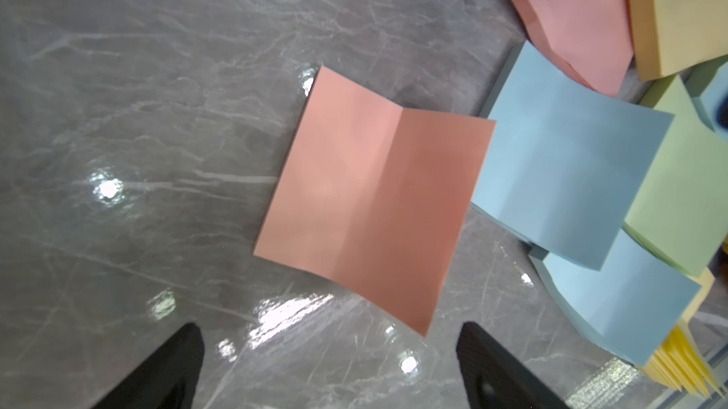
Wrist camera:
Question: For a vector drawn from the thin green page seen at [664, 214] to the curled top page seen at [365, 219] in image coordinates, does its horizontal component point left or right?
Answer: left

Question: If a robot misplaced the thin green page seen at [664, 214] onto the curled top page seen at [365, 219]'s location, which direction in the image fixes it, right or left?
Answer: right

